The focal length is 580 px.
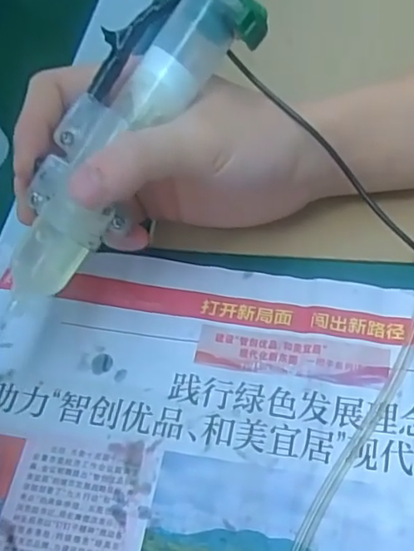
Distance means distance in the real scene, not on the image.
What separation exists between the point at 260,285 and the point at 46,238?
0.114 metres

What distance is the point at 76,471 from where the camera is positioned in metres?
0.272

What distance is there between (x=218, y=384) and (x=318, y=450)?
2.39 inches

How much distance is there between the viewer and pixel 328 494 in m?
0.251

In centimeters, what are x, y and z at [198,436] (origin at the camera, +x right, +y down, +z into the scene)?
(-0.5, 7.9, 27.4)

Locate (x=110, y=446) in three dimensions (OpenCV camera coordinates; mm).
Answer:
(-47, 84, 276)

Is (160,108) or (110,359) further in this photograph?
(110,359)

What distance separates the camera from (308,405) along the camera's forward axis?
27.5 cm

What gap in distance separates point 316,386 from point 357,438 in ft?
0.109

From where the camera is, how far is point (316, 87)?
74.4 cm

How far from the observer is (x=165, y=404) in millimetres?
286

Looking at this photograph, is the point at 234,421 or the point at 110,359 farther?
the point at 110,359

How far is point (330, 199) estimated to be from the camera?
0.329 metres

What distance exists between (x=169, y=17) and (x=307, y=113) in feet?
0.250

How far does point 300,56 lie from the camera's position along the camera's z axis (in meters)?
0.717

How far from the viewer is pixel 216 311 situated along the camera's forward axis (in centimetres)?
31.3

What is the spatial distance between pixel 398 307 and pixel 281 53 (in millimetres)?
495

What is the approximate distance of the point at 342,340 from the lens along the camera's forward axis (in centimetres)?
29.3

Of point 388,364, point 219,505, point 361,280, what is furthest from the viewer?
point 361,280

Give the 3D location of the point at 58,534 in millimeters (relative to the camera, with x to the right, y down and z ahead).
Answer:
(-69, 120, 256)

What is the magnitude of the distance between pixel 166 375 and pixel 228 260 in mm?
76

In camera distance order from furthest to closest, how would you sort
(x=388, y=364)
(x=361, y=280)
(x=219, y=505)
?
(x=361, y=280), (x=388, y=364), (x=219, y=505)

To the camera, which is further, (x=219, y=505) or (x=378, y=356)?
(x=378, y=356)
